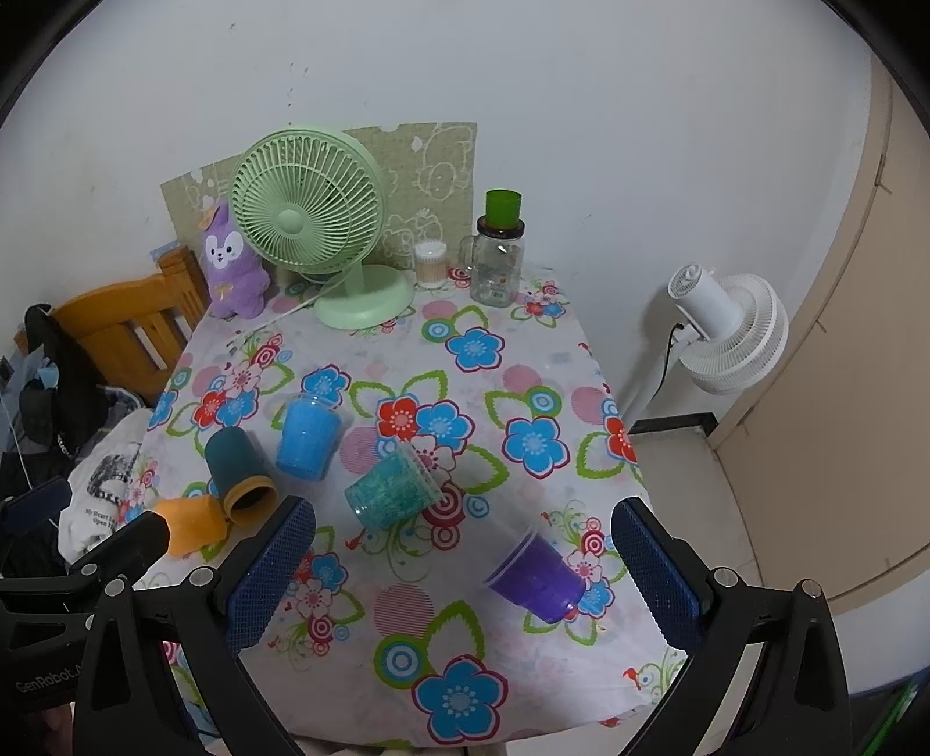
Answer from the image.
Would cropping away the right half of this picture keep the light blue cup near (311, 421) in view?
yes
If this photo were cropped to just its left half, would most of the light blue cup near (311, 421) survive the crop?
yes
